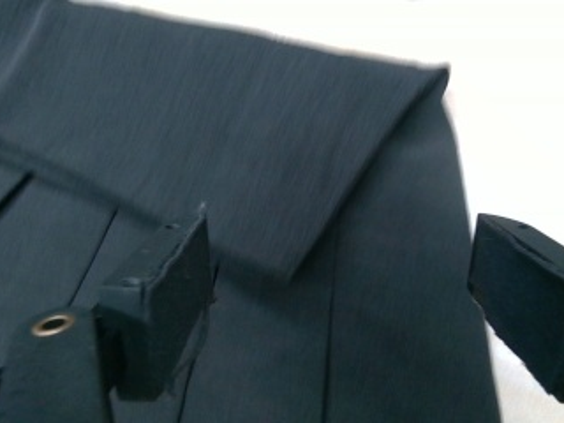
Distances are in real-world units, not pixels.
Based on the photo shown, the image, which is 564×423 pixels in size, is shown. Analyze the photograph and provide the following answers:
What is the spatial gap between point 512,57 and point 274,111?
13.8cm

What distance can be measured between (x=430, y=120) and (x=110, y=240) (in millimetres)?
181

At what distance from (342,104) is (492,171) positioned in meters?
0.09

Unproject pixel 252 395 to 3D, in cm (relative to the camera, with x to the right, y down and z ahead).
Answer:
(-1.2, 7.6, 15.8)

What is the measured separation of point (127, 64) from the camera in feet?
0.81

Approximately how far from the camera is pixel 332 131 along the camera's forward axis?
0.666 ft

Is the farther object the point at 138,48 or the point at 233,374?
the point at 138,48

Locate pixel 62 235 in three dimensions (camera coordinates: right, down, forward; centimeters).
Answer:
(-11.4, 1.2, 20.6)

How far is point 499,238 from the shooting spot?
0.271ft

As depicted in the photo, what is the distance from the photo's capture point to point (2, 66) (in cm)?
26.7

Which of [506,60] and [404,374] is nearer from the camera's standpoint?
[404,374]

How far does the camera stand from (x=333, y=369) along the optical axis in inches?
6.29

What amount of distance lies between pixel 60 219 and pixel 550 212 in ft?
0.81

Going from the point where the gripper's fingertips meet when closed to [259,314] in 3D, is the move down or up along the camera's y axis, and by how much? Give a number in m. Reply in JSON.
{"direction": "down", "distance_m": 0.041}

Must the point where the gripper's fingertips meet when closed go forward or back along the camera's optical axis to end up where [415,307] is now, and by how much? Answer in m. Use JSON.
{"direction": "forward", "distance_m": 0.053}

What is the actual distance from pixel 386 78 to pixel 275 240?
112 mm

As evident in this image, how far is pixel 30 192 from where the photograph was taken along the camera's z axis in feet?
0.73

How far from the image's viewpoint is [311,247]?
181 mm

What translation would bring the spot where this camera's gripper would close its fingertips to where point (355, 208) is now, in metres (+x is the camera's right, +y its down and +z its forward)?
(0.021, -0.008, 0.080)

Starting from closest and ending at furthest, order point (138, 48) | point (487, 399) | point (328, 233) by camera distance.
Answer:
1. point (487, 399)
2. point (328, 233)
3. point (138, 48)

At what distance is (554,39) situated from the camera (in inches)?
8.19

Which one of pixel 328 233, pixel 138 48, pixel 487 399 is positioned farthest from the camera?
pixel 138 48

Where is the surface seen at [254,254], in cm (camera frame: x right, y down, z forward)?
(-1.3, 2.1, 18.4)

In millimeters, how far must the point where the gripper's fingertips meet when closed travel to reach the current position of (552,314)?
57

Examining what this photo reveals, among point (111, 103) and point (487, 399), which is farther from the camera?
point (111, 103)

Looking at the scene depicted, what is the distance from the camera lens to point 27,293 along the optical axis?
0.19 metres

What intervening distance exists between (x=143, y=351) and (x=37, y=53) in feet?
0.89
